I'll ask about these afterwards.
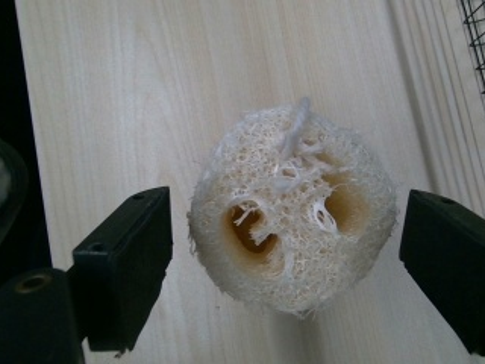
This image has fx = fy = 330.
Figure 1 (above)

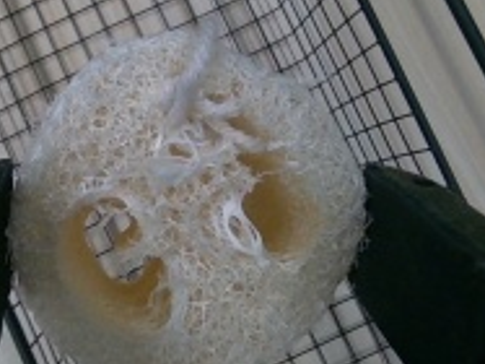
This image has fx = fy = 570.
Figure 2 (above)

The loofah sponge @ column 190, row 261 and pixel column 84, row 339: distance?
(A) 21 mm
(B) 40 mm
A
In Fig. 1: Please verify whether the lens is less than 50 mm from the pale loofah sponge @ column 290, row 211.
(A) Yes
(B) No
B
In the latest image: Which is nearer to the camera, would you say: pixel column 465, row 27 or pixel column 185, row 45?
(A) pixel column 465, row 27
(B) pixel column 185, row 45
B
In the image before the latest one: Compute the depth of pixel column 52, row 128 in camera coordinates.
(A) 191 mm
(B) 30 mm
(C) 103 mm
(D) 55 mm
A
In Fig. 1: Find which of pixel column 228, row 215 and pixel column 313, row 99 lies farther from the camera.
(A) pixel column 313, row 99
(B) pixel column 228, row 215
A
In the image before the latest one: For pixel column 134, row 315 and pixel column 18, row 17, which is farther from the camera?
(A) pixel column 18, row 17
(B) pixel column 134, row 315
A
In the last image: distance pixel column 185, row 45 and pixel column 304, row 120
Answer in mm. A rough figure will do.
21 mm
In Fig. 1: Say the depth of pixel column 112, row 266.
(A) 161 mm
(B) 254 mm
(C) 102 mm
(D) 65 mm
D
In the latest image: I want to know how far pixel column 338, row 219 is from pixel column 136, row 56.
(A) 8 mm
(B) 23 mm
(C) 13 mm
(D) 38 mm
D
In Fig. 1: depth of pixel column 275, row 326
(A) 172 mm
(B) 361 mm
A
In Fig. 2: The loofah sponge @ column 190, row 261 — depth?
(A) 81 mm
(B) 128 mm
A
